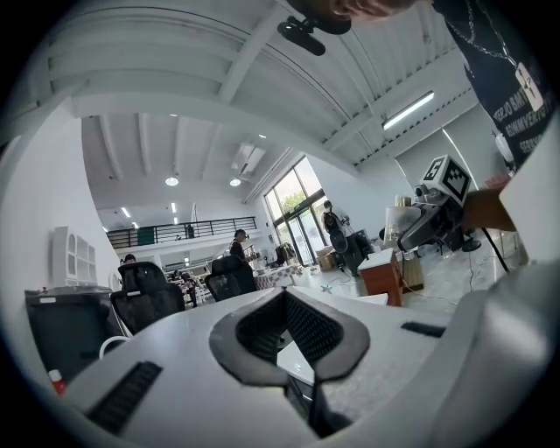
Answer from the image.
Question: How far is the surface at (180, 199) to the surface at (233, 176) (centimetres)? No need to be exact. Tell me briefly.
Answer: Going straight from the surface at (180, 199) to the surface at (233, 176) covers 288 centimetres.

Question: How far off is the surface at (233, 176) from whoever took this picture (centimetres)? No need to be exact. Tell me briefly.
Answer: The surface at (233, 176) appears at a camera distance of 646 centimetres.

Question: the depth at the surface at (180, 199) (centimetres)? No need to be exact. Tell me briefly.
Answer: Along the camera's viewing axis, the surface at (180, 199) is 550 centimetres out.

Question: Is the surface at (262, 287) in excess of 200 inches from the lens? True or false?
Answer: false

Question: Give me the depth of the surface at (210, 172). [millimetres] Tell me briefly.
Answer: The surface at (210, 172) sits 5741 millimetres from the camera.

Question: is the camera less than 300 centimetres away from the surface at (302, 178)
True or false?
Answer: false

